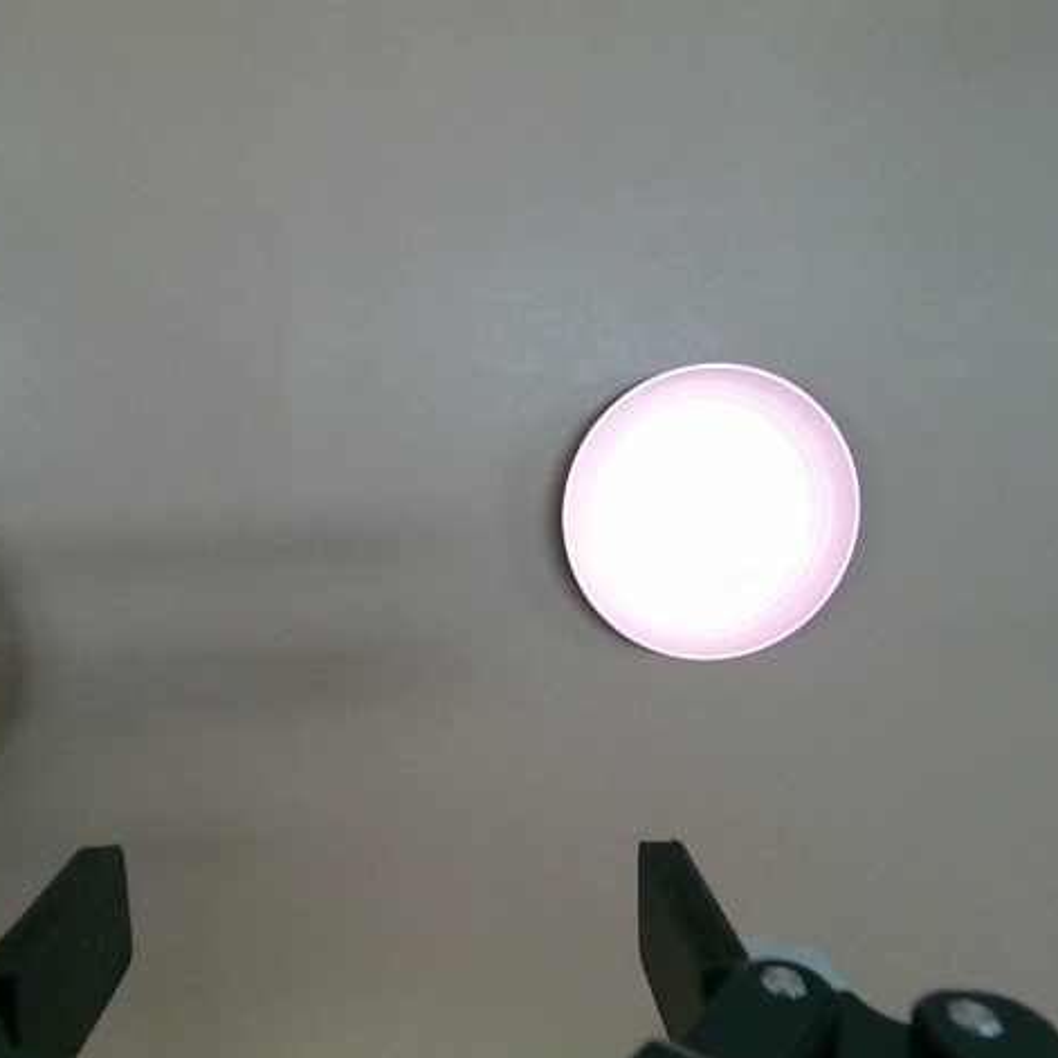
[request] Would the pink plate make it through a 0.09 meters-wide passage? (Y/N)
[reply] N
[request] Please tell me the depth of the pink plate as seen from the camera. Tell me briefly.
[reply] It's about 0.580 meters away.
